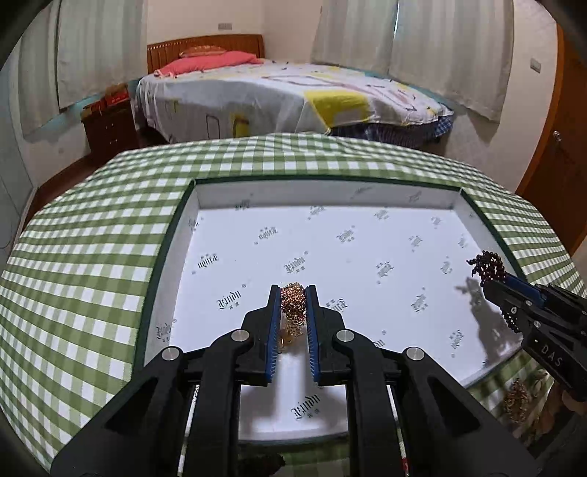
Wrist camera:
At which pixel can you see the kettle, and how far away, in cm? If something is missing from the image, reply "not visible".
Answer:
not visible
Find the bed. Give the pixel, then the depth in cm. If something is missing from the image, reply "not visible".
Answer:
294,95, 41cm
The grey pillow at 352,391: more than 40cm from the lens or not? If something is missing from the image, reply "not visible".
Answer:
not visible
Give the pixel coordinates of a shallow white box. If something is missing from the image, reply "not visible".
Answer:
198,191
